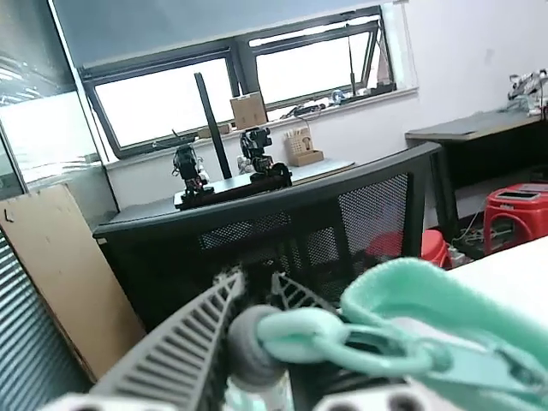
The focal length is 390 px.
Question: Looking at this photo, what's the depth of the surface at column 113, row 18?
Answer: 6.5 feet from the camera.

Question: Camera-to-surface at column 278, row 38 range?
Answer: Its depth is about 7.4 feet.

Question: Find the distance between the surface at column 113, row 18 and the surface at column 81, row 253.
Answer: That's roughly 4.6 feet.

